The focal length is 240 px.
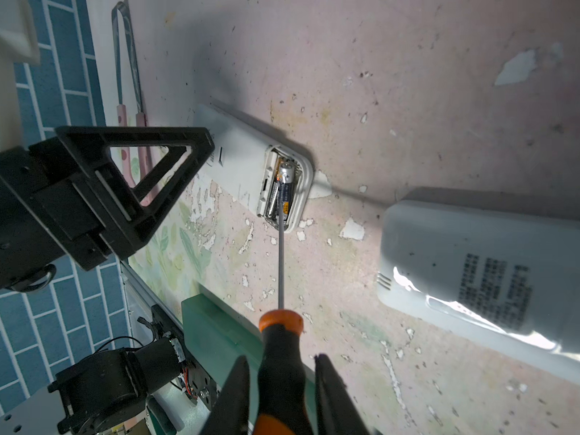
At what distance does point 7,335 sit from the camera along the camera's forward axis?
1.463 feet

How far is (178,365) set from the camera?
0.358 meters

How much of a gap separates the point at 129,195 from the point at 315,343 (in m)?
0.163

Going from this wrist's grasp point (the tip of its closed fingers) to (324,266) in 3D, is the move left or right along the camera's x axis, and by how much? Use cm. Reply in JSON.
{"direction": "right", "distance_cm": 2.9}

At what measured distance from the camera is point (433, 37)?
0.114 meters

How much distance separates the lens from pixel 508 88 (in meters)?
0.101

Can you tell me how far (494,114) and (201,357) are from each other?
0.325 m

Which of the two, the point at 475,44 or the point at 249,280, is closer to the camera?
the point at 475,44

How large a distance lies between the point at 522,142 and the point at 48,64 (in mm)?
643

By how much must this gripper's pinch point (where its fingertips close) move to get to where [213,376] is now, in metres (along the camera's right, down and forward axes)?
(-0.082, 0.116, 0.177)

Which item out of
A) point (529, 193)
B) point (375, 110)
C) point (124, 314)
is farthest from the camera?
point (124, 314)

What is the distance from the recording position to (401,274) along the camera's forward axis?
12.3cm

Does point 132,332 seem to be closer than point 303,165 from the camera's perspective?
No

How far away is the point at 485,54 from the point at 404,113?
0.109 feet

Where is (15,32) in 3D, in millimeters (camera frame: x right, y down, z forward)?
(-136, -85, 119)

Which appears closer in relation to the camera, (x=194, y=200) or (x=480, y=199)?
(x=480, y=199)

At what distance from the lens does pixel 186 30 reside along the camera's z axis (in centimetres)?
23.3

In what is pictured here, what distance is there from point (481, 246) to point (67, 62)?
647 millimetres

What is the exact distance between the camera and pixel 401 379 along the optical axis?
0.150 meters

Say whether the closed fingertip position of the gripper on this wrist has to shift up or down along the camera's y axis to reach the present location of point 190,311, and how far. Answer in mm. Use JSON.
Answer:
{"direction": "down", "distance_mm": 52}

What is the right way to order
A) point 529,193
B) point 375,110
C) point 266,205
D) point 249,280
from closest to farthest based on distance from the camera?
point 529,193, point 375,110, point 266,205, point 249,280

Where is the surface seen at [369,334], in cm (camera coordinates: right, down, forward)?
(5.2, 7.1, 16.0)

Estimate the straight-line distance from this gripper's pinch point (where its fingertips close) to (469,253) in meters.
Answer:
0.089

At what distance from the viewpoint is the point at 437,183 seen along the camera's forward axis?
12.2cm

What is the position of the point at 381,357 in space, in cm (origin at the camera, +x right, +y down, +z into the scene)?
(5.8, 8.4, 15.7)

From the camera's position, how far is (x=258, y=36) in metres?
0.178

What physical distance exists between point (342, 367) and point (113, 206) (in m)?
0.180
